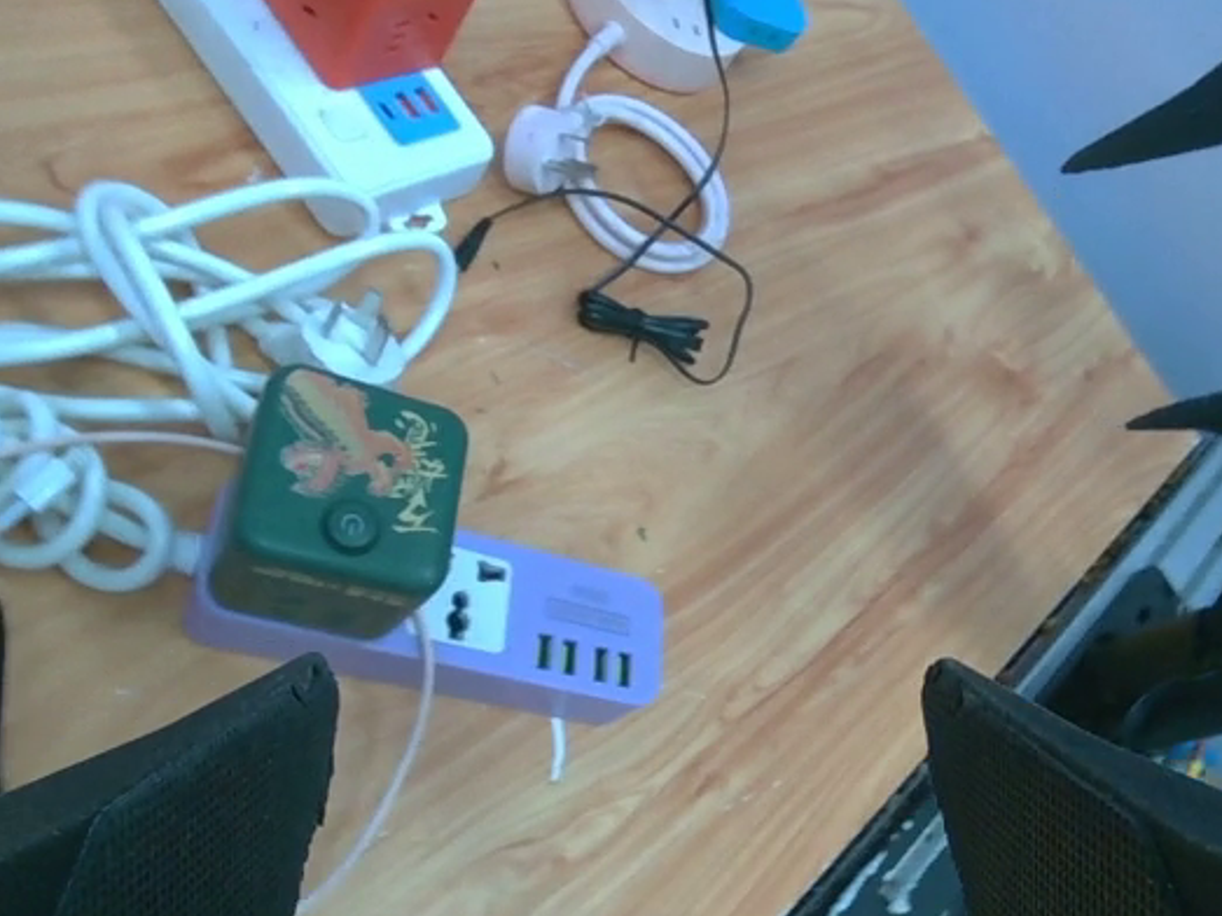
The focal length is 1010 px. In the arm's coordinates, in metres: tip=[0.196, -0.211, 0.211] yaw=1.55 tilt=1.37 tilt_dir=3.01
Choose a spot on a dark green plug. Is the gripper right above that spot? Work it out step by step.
Dark green plug: pixel (356, 454)
Spot straight below the gripper: (309, 864)
Offset right in the picture ~ -0.023 m (as if seen from straight overhead; perspective puts the point's pixel right of the landing spot)
Offset up in the picture ~ 0.090 m
Picture right, in the arm's axes = (cos(yaw), sin(yaw)) = (cos(1.55), sin(1.55)) = (0.021, 1.000)
Picture up, in the arm's axes = (-sin(yaw), cos(yaw)) = (-1.000, 0.021)
Move = offset right * picture right + offset up * picture up = -0.023 * (0.021, 1.000) + 0.090 * (-1.000, 0.021) = (-0.090, -0.021) m
New position = tip + move = (0.196, -0.211) + (-0.090, -0.021) = (0.106, -0.232) m
Distance to move = sqrt((-0.090)**2 + (-0.021)**2) = 0.092 m
Lined up (within 0.02 m)? 0.092 >= 0.02, so no
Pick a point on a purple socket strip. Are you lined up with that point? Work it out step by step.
Purple socket strip: pixel (543, 622)
Spot straight below the gripper: (309, 864)
Offset right in the picture ~ 0.060 m
Offset up in the picture ~ 0.082 m
Picture right, in the arm's axes = (cos(yaw), sin(yaw)) = (cos(1.55), sin(1.55)) = (0.021, 1.000)
Picture up, in the arm's axes = (-sin(yaw), cos(yaw)) = (-1.000, 0.021)
Move = offset right * picture right + offset up * picture up = 0.060 * (0.021, 1.000) + 0.082 * (-1.000, 0.021) = (-0.081, 0.062) m
New position = tip + move = (0.196, -0.211) + (-0.081, 0.062) = (0.115, -0.149) m
Distance to move = sqrt((-0.081)**2 + 0.062**2) = 0.102 m
Lined up (within 0.02 m)? 0.102 >= 0.02, so no
